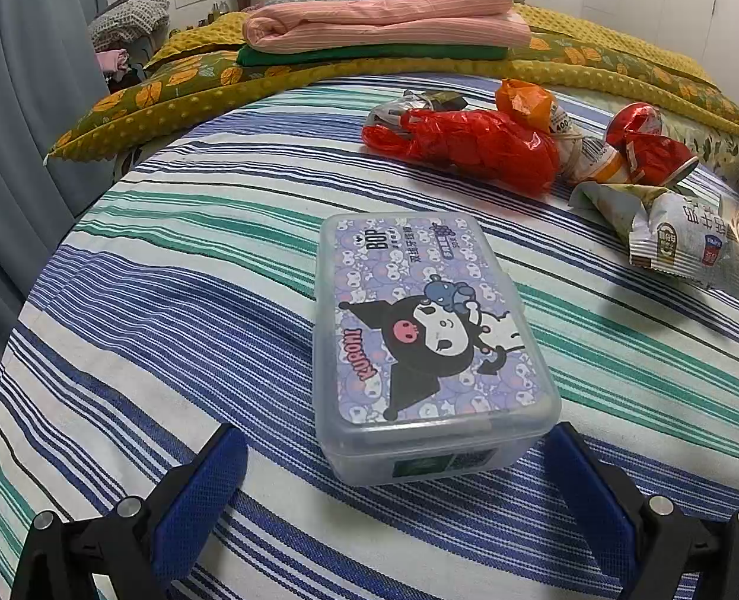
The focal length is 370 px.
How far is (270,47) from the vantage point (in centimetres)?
31.5

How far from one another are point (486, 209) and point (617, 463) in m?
0.143

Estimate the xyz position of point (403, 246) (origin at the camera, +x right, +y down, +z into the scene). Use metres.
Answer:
(0.011, -0.017, 0.117)

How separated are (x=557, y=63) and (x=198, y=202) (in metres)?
0.511

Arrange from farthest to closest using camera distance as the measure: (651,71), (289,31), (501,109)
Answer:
(651,71)
(289,31)
(501,109)

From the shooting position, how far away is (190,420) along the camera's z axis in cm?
11.7

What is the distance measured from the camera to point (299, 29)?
0.308 meters

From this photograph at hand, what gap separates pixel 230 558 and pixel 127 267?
16.5 centimetres

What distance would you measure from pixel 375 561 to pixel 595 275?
0.518 ft

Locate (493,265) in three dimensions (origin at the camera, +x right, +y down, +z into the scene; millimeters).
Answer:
(39, -11, 111)

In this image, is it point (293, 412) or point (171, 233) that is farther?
point (171, 233)

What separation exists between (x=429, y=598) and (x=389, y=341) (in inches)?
2.99

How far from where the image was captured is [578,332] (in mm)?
134

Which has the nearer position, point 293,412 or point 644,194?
point 293,412

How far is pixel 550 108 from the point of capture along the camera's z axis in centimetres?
16.4

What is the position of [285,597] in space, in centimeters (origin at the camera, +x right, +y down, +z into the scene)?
(-2.7, 8.6, 7.8)

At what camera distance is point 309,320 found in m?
0.143

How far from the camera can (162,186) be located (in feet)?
0.770

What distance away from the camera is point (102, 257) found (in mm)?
187

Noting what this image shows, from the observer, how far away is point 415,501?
3.81 inches

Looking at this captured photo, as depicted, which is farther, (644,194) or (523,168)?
(523,168)

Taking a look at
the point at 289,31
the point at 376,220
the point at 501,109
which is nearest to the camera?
the point at 376,220

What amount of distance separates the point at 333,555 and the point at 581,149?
0.229 meters
